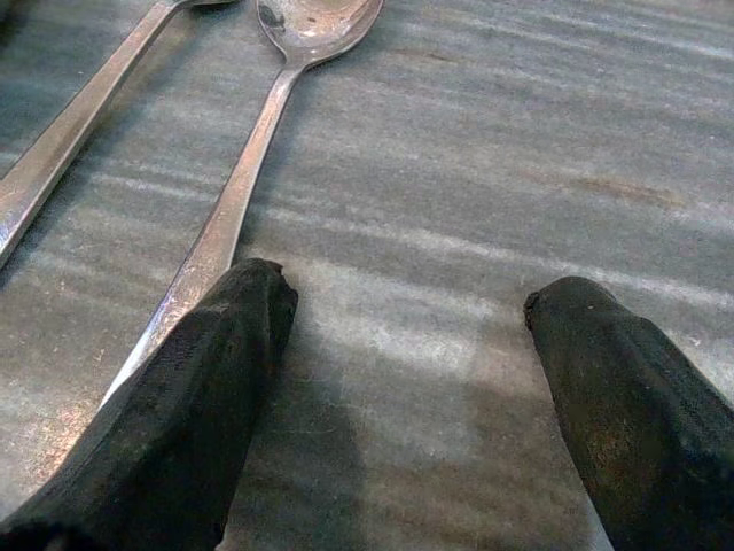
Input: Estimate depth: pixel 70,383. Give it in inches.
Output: 3.4 inches.
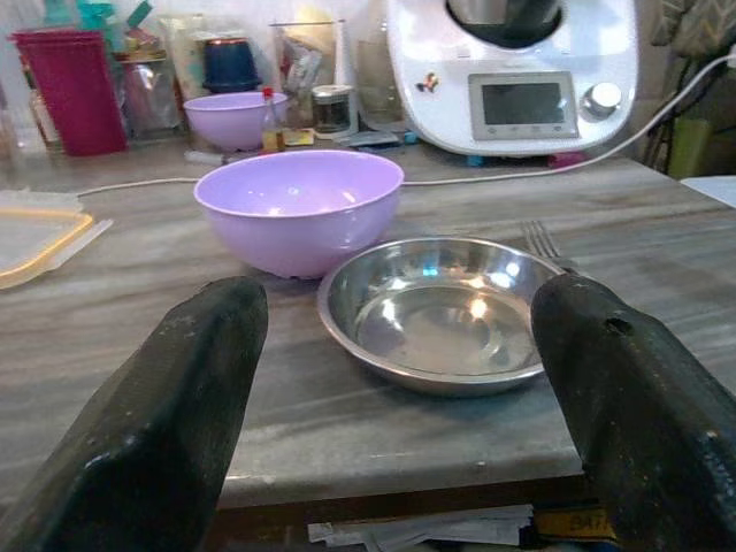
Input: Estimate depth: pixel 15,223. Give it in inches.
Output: 15.9 inches.
